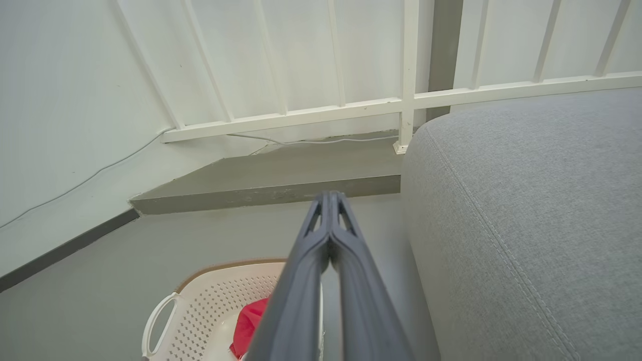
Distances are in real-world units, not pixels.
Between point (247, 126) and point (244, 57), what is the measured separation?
29.7 cm

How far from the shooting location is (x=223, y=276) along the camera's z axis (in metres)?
0.498

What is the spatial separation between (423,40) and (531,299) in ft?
3.055

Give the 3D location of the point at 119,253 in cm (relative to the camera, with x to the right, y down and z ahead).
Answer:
(-65.1, 24.5, 76.8)

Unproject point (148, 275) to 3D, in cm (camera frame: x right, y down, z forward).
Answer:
(-49.0, 27.7, 67.9)

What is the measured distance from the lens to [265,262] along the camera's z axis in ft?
1.606

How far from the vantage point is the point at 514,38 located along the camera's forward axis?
2.356ft

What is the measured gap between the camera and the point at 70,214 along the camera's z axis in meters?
0.777

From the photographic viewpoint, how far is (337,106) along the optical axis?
2.655 ft

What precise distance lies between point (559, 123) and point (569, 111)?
0.051 m

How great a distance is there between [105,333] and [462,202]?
804 millimetres

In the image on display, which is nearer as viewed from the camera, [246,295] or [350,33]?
[246,295]

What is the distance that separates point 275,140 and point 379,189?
0.540 m

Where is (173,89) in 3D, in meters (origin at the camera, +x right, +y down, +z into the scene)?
(-0.518, -0.310, 0.848)

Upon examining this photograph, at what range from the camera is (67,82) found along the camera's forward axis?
66.7cm

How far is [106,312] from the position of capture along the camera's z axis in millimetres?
599

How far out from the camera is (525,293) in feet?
0.653

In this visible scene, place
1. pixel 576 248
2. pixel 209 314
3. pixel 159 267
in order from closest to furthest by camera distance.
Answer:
pixel 576 248 → pixel 209 314 → pixel 159 267

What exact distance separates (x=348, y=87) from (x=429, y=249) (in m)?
0.781

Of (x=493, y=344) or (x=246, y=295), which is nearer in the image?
(x=493, y=344)

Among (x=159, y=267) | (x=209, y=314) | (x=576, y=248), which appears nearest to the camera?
(x=576, y=248)

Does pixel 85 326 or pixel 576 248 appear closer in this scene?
pixel 576 248

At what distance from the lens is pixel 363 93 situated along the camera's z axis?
99.8 centimetres
